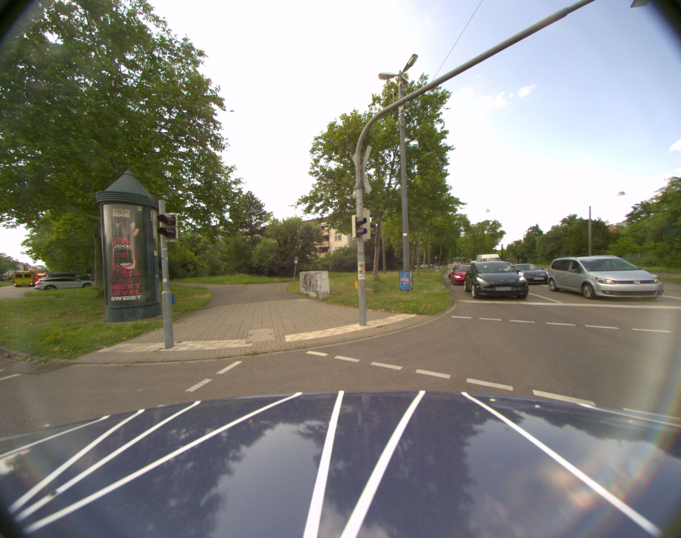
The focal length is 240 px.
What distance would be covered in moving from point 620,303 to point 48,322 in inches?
804

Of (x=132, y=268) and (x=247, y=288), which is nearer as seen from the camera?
(x=132, y=268)

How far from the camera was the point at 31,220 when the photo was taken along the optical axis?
641 inches

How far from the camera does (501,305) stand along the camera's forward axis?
912 centimetres

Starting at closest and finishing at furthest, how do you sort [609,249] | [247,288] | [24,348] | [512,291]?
1. [24,348]
2. [512,291]
3. [247,288]
4. [609,249]

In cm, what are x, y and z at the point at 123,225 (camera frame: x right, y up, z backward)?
(-734, 155, -802)

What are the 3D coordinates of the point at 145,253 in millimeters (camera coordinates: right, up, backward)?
(-6962, 649, -8485)

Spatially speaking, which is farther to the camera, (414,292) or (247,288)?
(247,288)

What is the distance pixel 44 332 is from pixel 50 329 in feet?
1.97

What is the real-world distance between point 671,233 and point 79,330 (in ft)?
135

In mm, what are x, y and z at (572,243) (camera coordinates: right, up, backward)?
(47370, 5688, -49133)

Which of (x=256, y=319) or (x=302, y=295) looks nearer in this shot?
(x=256, y=319)

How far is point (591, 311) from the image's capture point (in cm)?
753

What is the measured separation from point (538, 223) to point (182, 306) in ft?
315

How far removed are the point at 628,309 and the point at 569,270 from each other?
10.3 ft

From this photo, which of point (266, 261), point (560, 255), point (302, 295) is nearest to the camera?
point (302, 295)

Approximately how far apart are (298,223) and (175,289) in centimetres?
1594

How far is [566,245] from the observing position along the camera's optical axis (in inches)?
1923

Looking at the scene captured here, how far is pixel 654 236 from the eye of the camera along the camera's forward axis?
2333 centimetres

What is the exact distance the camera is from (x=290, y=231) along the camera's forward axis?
31316mm

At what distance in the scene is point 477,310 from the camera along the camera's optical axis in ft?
27.2

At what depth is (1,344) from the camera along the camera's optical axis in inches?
233

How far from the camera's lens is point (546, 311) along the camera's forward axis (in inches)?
309
